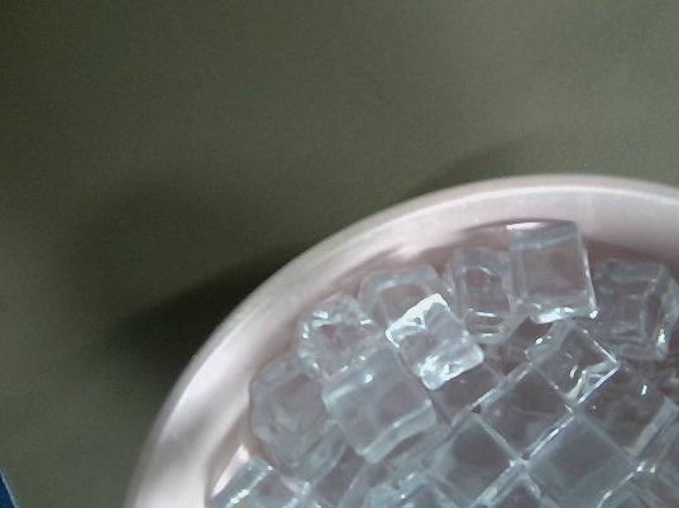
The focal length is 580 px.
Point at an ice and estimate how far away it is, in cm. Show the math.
Location: (546, 252)
Opposite edges: (543, 224), (559, 318)
Size in the image = sqrt((559 - 543)^2 + (318 - 224)^2) = 95 px
True size: about 2.8 cm
Distance from the camera = focal length * true size / size in the image = 580 * 2.8 / 95 = 17.1 cm
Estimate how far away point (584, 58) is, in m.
0.22
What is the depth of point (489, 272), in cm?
17.0
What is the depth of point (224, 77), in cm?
21.6
